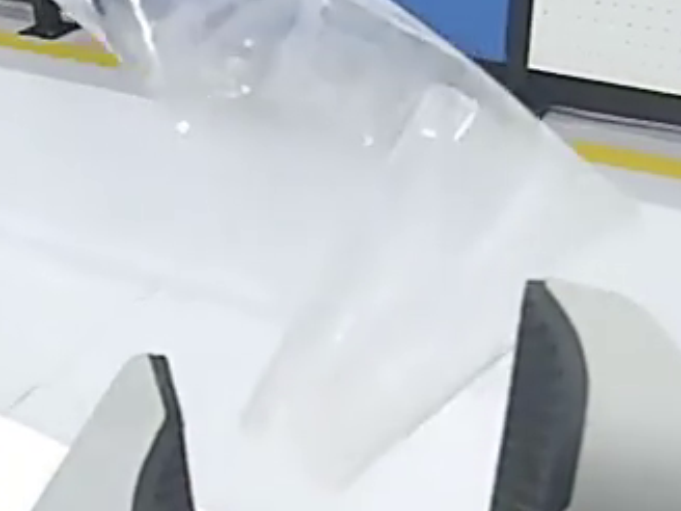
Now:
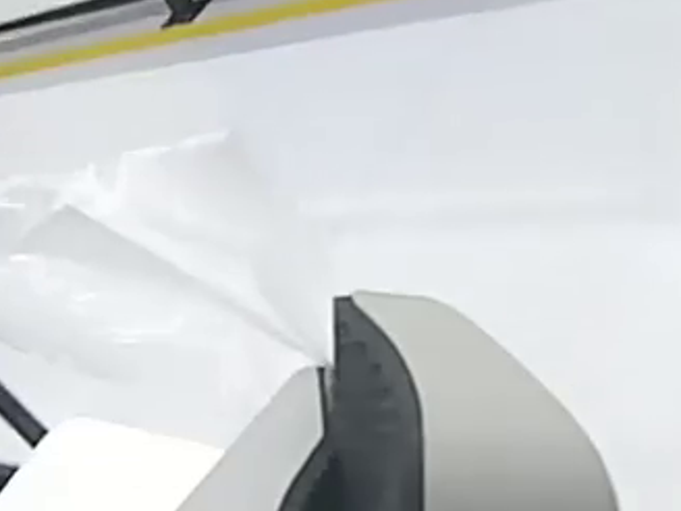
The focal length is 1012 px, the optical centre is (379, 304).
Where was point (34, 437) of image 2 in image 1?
out of view
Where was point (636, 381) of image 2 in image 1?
out of view
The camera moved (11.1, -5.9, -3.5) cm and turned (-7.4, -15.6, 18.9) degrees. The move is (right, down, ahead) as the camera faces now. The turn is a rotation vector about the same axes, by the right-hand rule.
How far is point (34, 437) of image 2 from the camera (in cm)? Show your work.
Same point in image 1: out of view, so can't triangulate
Depth: about 96.5 cm
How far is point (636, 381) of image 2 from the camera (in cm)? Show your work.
Same point in image 1: out of view, so can't triangulate
Depth: about 129.9 cm
